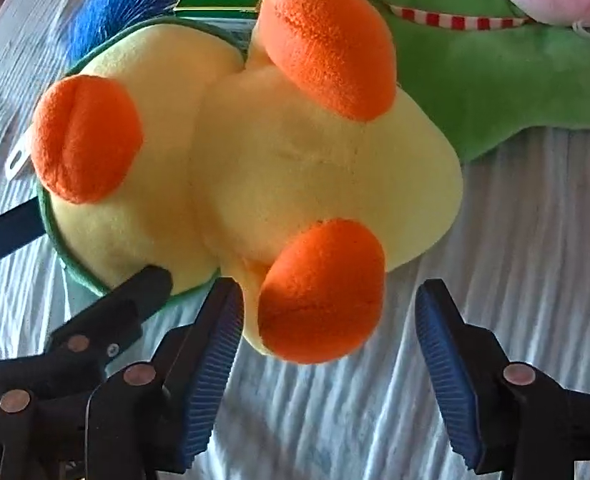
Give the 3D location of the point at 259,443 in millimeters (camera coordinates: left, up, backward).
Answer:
(17, -92, -183)

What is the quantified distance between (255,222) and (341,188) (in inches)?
1.11

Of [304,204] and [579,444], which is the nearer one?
[579,444]

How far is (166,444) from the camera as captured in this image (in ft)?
0.237

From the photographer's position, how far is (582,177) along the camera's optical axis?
0.160 metres

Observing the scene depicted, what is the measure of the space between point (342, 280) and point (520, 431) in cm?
6.2

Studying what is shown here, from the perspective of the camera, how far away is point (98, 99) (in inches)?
4.88

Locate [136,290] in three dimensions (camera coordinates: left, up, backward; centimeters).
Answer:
(5.2, -1.7, -13.8)

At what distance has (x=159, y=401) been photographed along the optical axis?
8.1 centimetres

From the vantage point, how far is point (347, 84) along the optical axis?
103 millimetres

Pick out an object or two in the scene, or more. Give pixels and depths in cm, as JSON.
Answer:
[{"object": "green plush", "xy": [481, 72], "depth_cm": 17.4}, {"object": "duck", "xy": [281, 151], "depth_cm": 12.5}]

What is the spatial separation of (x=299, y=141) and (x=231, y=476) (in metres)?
0.155

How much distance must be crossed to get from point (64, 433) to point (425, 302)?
9.2cm

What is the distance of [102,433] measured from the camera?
0.223 ft

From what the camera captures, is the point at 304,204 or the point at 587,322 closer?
the point at 304,204

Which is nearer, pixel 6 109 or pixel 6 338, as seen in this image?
pixel 6 338

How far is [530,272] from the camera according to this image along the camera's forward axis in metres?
0.161

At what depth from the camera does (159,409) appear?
0.261ft
